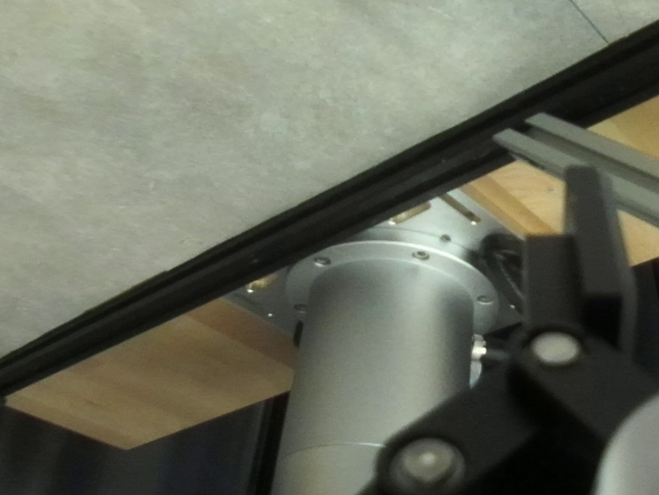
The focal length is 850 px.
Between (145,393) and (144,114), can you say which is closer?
(144,114)

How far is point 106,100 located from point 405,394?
0.20m

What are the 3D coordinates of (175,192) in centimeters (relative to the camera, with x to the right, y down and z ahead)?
(-7.8, -3.0, 46.7)

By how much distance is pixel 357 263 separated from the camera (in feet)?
1.56

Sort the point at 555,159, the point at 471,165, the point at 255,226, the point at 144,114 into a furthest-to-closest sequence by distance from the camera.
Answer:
the point at 255,226, the point at 144,114, the point at 471,165, the point at 555,159

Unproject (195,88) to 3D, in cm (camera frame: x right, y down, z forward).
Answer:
(-5.9, -7.2, 39.9)

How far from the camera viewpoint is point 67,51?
1.287 ft

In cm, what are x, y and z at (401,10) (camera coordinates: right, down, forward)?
(2.9, -9.5, 33.8)

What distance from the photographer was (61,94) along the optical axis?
417mm

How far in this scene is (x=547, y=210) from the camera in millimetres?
426

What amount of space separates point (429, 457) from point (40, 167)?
1.311ft

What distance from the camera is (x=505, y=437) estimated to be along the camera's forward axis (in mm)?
100

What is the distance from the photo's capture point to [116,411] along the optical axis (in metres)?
0.72

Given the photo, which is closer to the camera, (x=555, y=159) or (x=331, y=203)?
(x=555, y=159)

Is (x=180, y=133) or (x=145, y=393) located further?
(x=145, y=393)

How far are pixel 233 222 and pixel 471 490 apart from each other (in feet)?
1.27

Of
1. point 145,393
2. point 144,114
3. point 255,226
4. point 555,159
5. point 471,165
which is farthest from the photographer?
point 145,393

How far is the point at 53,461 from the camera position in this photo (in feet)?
2.88

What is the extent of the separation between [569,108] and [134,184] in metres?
0.24

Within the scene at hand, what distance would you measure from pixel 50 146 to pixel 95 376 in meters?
0.26

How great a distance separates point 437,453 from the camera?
4.12 inches

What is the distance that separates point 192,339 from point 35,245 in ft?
0.40

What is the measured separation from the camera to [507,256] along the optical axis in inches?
18.13
